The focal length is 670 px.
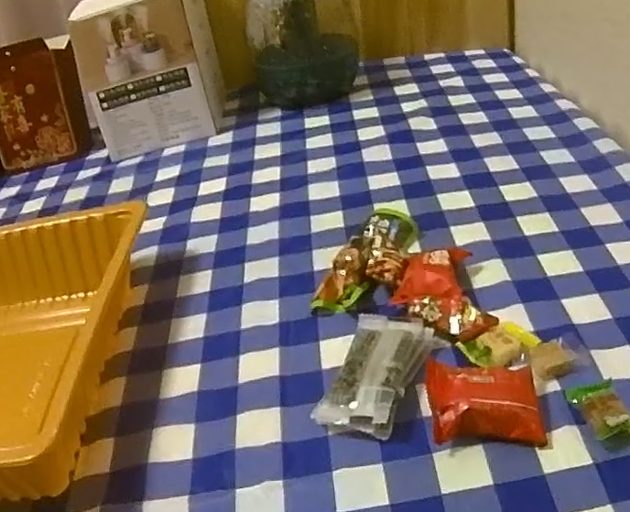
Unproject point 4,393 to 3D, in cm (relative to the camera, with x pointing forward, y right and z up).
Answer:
(48.0, -24.1, -9.4)

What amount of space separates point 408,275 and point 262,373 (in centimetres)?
11.8

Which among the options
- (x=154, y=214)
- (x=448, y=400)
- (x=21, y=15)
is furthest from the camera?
(x=21, y=15)

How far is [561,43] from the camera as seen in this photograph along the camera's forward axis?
743 mm

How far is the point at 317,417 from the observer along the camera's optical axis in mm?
386

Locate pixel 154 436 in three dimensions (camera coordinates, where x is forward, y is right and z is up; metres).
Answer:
(0.413, -0.103, -0.109)

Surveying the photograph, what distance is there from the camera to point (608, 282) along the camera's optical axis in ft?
1.498

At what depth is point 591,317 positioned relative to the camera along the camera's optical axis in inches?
16.84

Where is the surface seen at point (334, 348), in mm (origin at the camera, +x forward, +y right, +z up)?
(450, 13, -61)

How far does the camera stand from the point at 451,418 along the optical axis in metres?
0.349

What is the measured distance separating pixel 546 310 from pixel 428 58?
0.558 m

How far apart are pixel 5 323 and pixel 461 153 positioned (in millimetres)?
452

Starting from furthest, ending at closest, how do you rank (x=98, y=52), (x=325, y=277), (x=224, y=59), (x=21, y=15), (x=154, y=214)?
(x=21, y=15) → (x=224, y=59) → (x=98, y=52) → (x=154, y=214) → (x=325, y=277)

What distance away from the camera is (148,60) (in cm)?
74.1

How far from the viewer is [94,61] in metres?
0.738

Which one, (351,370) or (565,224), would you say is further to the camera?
(565,224)

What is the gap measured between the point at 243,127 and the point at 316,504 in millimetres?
544

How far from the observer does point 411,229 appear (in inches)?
21.14

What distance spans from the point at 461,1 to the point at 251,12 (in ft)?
0.961

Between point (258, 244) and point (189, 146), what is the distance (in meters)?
0.262

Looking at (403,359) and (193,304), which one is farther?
(193,304)

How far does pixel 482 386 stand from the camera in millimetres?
357

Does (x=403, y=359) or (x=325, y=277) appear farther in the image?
(x=325, y=277)
